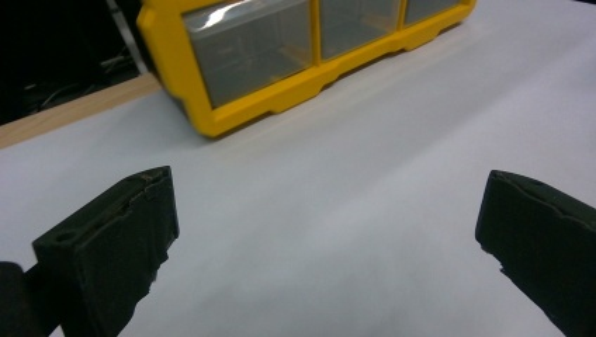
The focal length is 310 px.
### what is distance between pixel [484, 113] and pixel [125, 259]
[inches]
It comes to 12 in.

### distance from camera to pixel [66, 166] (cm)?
Somewhere near 27 cm.

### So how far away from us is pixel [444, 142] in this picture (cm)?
I'd estimate 26 cm.

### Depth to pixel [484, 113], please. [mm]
Around 280 mm.

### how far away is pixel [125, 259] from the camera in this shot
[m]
The depth is 0.07 m.

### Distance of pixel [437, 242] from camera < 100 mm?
No

